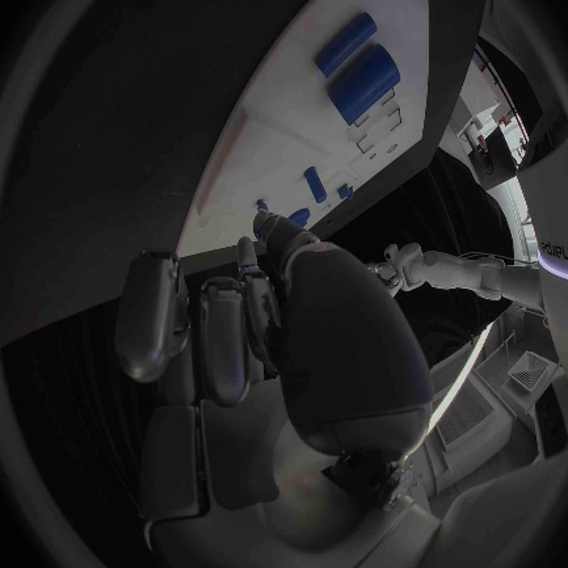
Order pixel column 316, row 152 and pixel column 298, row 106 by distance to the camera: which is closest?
pixel column 298, row 106

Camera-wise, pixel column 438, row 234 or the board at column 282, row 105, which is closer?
the board at column 282, row 105

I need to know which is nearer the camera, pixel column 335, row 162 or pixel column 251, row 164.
pixel column 251, row 164

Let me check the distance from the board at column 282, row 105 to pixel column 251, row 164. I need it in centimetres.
5.2 centimeters

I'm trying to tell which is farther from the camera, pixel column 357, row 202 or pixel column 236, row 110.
pixel column 357, row 202

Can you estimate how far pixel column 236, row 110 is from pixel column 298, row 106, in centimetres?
5.4 centimeters

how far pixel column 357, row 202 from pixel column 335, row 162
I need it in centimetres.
33.8 centimeters

